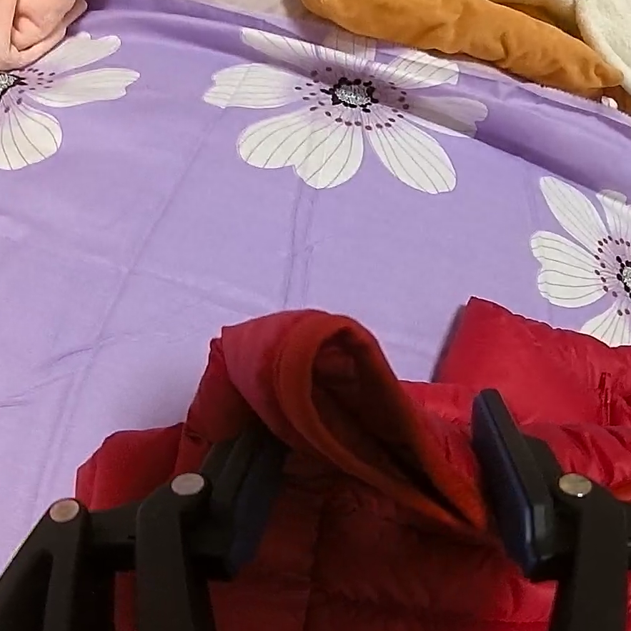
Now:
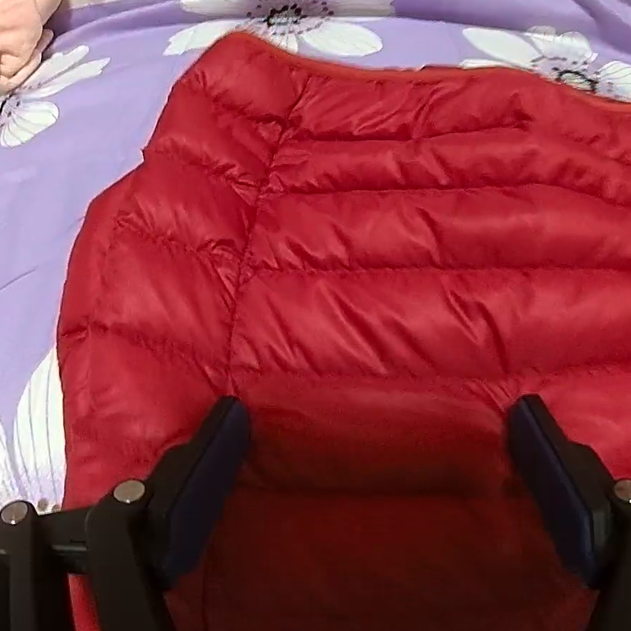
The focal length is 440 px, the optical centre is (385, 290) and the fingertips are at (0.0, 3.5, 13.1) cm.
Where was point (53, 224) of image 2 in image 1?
[35, 342]
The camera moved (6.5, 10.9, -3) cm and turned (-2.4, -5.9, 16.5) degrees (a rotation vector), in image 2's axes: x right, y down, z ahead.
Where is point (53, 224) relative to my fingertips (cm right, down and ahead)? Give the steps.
Match in image 1: (35, 342)
Lens distortion: too large to triangulate
Depth: about 21.8 cm
Right of the camera: about -21.2 cm
Down from the camera: about -4.2 cm
Offset = (right, down, depth) - fingertips = (-21.2, -4.2, 21.8) - (0.0, 3.5, 13.1) = (-21.2, -7.7, 8.7) cm
If I closed now, would that point be between the fingertips? no
